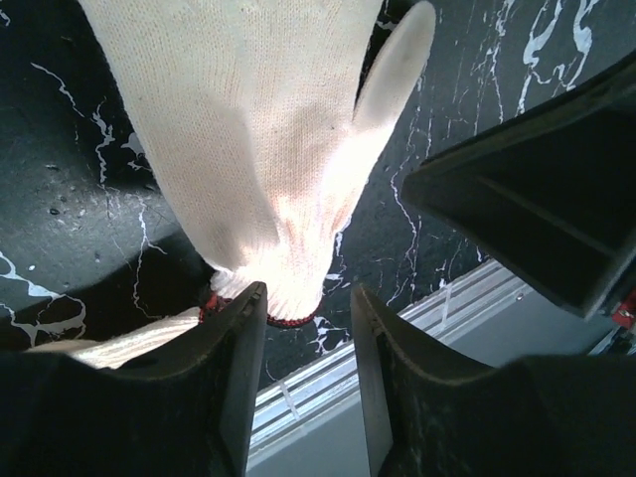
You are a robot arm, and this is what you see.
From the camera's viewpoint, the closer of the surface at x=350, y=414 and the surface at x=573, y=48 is the surface at x=573, y=48.
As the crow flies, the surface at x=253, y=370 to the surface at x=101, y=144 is 3.8 in.
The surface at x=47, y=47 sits 4.6 in from the camera.
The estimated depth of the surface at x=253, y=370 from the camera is 4.6 in.
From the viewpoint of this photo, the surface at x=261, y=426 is 12.0 in away.
